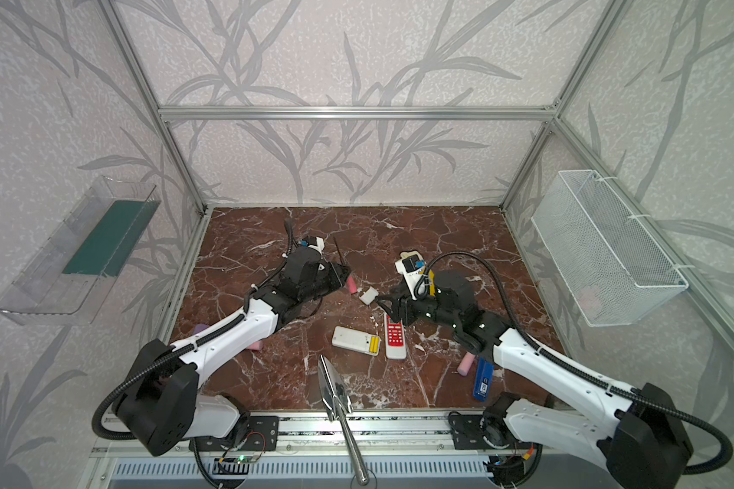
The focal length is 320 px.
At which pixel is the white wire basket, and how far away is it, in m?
(613, 268), 0.648 m
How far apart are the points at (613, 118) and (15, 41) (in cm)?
128.8
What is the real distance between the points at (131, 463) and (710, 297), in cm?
122.0
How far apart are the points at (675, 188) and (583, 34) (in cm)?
46.1
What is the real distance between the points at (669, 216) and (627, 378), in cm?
39.3
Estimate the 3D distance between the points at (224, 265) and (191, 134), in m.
0.444
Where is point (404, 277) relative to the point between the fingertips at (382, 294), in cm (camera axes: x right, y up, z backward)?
3.8, 5.4, 8.4
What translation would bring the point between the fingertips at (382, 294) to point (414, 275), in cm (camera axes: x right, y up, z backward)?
6.0, 5.9, 8.7
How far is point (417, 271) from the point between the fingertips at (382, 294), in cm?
13.3
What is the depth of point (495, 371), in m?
0.851
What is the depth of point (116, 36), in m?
0.788
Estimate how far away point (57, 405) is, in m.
0.653
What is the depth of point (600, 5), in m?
0.777
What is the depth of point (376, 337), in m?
0.904
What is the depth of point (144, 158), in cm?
94.5
